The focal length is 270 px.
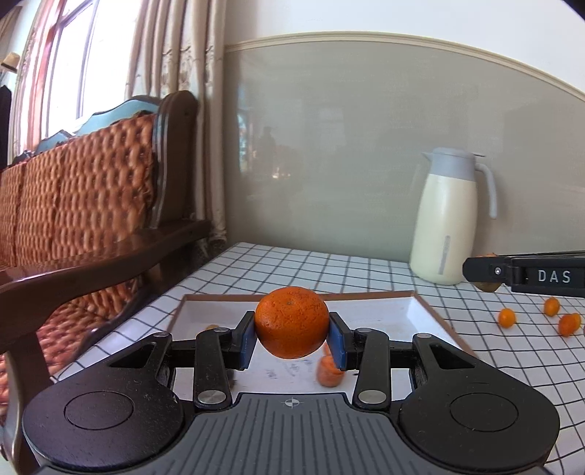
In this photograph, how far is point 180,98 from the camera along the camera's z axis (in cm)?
54.3

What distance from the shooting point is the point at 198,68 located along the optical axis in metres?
0.571

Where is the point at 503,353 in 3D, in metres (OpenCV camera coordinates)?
(0.301, 0.145, 0.286)

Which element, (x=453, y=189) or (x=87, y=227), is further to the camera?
(x=87, y=227)

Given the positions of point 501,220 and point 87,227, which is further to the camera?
point 87,227

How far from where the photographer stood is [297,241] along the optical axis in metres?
0.713

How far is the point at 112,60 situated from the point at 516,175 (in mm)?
1579

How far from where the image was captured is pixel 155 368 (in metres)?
0.068

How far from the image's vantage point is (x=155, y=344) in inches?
3.30

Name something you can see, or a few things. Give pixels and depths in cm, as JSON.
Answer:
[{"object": "white tray", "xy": [384, 314], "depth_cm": 38.1}, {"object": "cream jug", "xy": [448, 219], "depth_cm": 46.0}]

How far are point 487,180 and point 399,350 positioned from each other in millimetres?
523

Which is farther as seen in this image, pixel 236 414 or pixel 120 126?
pixel 120 126

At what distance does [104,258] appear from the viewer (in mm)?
372

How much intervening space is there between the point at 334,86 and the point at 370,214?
33.0 cm

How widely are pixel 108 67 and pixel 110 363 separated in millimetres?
1415

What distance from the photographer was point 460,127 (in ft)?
1.682

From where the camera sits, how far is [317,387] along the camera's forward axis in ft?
0.864

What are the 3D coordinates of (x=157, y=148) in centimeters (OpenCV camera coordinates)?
(-30.9, -23.8, 54.3)
